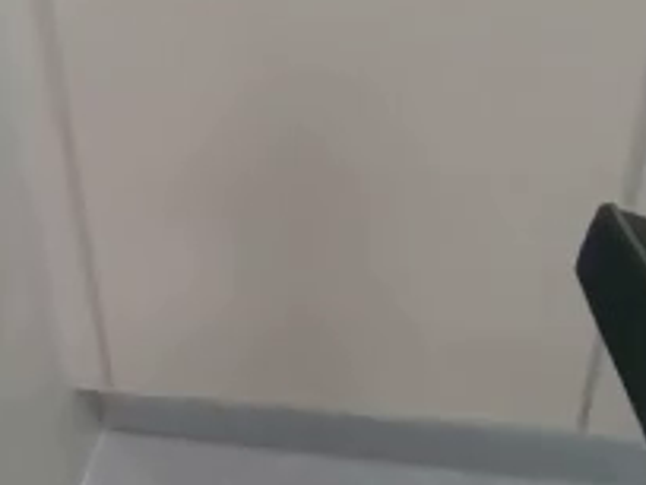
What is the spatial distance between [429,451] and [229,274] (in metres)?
0.274

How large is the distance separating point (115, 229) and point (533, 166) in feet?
0.943

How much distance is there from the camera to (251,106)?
0.676 meters

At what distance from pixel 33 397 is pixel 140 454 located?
0.184 metres

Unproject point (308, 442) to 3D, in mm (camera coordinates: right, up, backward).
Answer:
(-15, -177, -927)

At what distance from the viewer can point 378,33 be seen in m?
0.643

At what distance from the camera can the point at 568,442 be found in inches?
35.14

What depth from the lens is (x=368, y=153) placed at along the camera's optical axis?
2.271 feet

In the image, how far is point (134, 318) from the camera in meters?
0.788

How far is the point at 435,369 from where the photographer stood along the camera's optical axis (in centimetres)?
79.8

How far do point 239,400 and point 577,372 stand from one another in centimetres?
25.5

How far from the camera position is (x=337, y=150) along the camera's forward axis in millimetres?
692

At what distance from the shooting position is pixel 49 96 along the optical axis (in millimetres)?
696

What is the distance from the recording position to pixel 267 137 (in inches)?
27.16

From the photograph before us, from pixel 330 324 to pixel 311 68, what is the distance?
8.21 inches

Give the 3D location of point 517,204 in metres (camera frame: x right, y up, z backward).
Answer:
(0.123, 0.025, -0.709)

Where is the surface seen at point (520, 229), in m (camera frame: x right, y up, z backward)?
(0.127, 0.008, -0.721)
